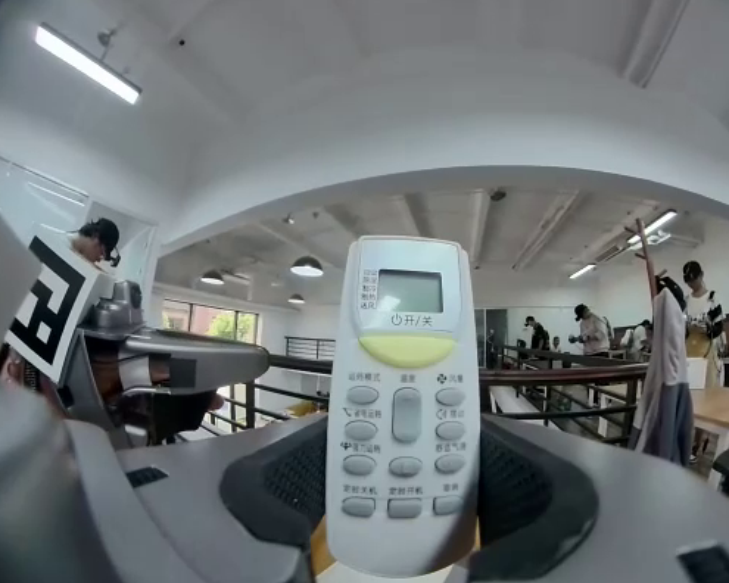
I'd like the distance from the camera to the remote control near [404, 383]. That's 67 mm.
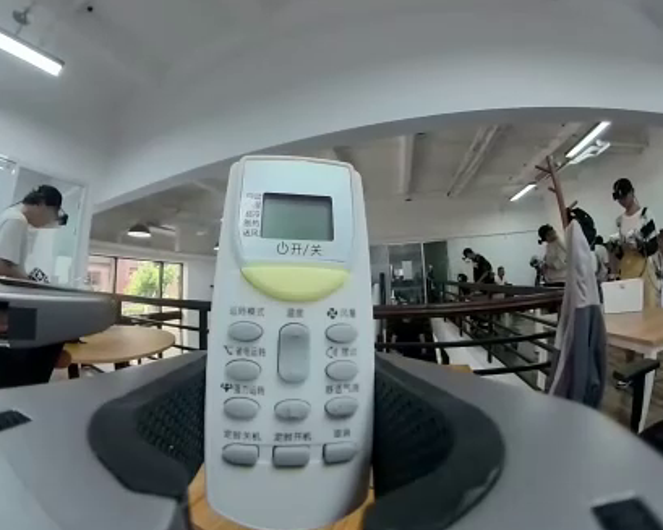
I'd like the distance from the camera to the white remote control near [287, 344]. That's 71 mm.
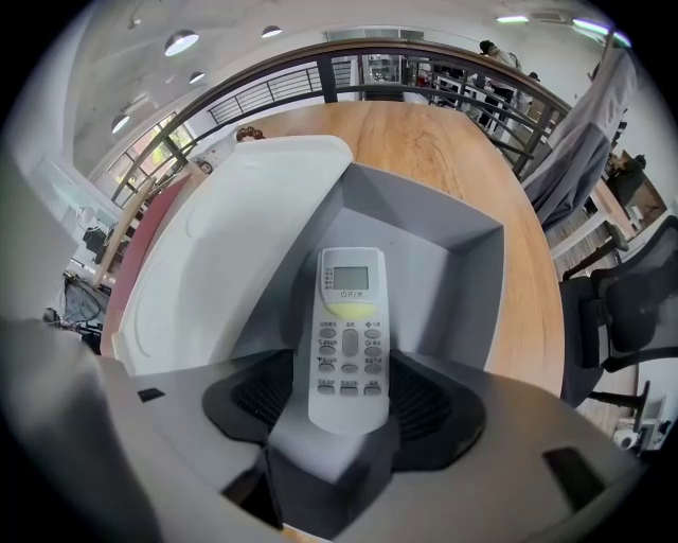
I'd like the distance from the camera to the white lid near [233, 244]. That's 85 mm.
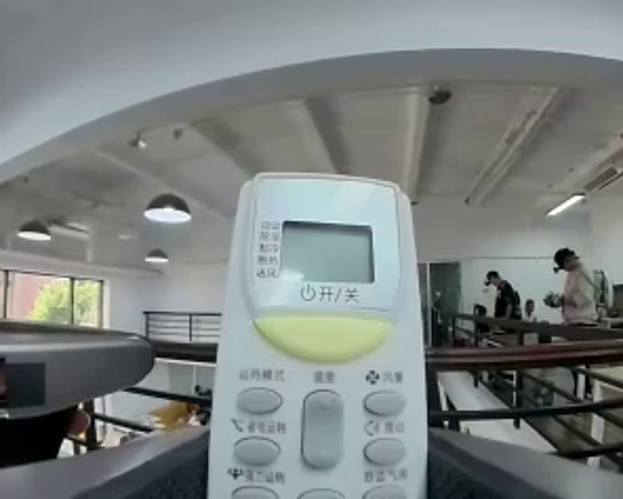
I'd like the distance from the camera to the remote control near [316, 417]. That's 65 mm.
